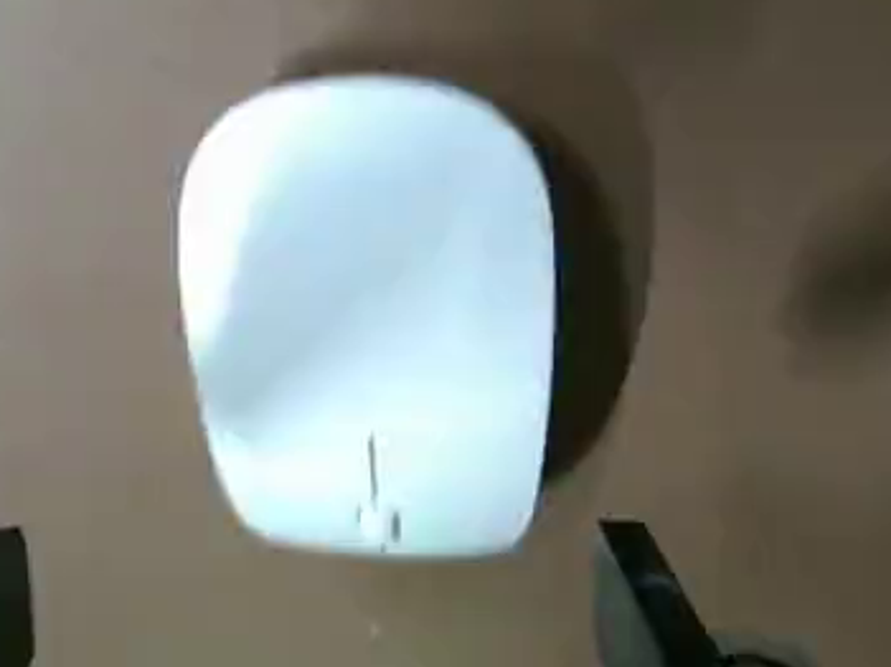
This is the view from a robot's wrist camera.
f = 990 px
By how much, and which way, is the mouse at pixel (371, 313) off to the side of the gripper, in centimeters? Positive means left. -> -0.8
